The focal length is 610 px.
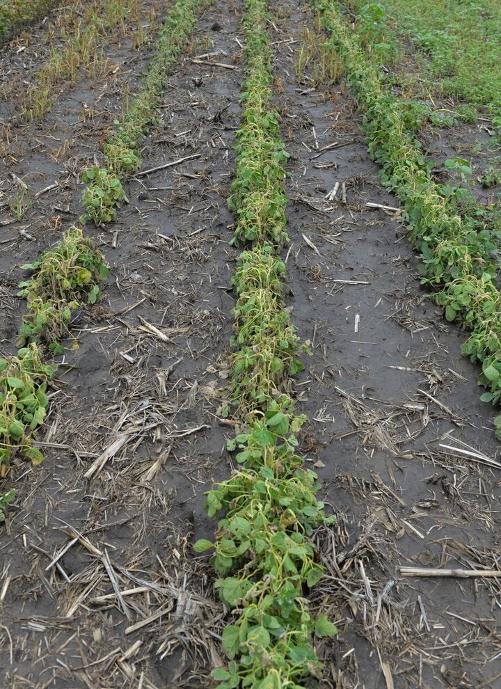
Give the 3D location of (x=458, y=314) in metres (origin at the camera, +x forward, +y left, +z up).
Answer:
(4.70, -1.61, 0.23)

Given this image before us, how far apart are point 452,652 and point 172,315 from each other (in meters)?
3.01

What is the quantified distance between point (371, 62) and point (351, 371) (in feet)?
18.9

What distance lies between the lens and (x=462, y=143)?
273 inches

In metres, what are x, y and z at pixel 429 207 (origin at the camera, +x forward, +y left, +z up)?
(5.29, -1.56, 1.19)

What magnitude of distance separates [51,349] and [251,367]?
1491 mm

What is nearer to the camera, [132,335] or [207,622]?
[207,622]

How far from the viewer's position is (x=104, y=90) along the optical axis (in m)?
7.92

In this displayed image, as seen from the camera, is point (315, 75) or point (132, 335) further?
point (315, 75)

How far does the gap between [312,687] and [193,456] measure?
148cm

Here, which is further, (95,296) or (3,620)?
(95,296)

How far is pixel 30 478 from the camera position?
3598 mm

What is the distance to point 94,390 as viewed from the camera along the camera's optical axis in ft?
13.7

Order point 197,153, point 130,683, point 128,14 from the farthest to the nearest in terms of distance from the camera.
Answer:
point 128,14 > point 197,153 > point 130,683

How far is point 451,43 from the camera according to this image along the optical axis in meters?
8.91

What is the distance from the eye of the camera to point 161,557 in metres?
3.21

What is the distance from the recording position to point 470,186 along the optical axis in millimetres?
6211

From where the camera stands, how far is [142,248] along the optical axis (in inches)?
216

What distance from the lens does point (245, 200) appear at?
209 inches

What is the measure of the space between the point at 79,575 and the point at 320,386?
6.47ft

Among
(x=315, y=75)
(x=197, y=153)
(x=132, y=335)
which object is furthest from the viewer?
(x=315, y=75)

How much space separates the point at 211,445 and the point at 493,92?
6303 mm

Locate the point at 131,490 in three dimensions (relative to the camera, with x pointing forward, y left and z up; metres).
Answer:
(3.54, 0.70, -0.85)
